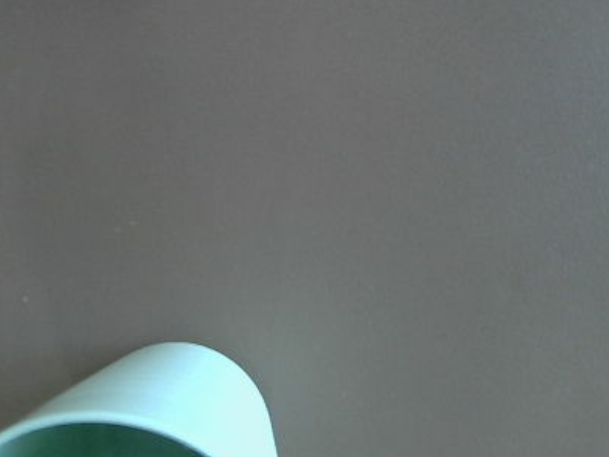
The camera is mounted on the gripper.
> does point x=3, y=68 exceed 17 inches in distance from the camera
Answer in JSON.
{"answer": false}
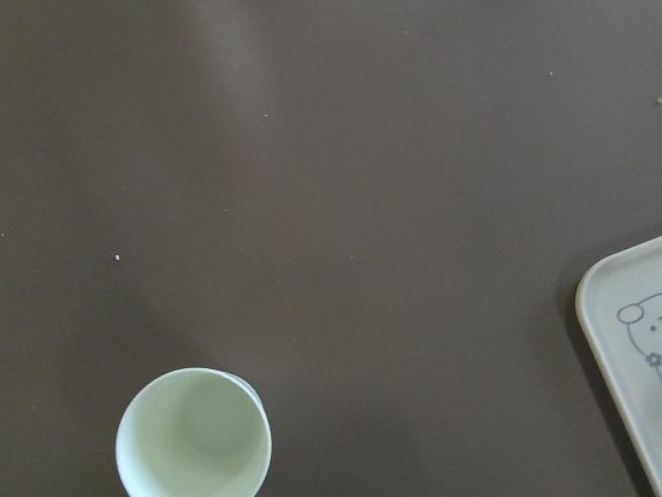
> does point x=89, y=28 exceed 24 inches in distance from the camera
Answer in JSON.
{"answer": false}
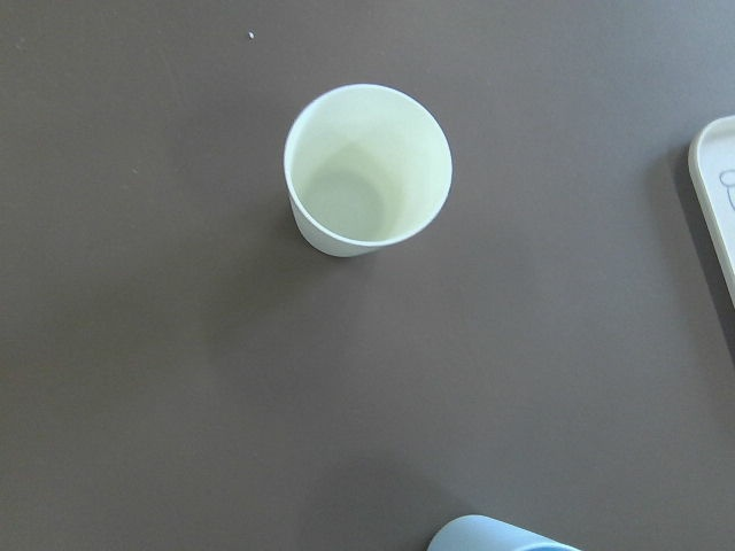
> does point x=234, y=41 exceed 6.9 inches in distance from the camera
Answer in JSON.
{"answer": true}
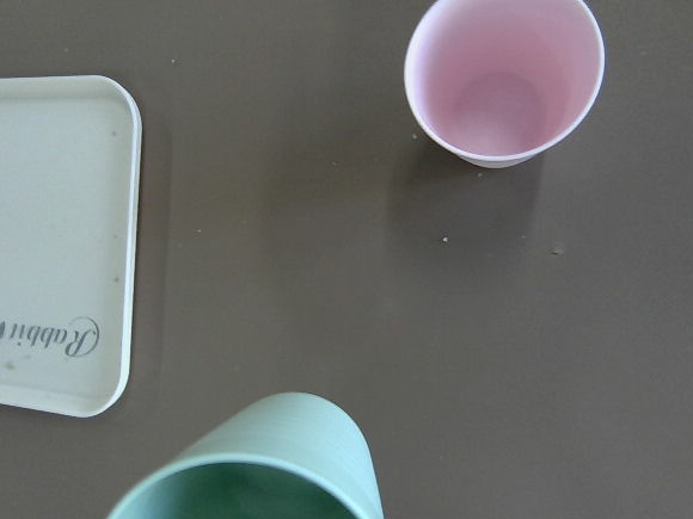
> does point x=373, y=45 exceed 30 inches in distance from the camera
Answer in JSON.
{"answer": false}
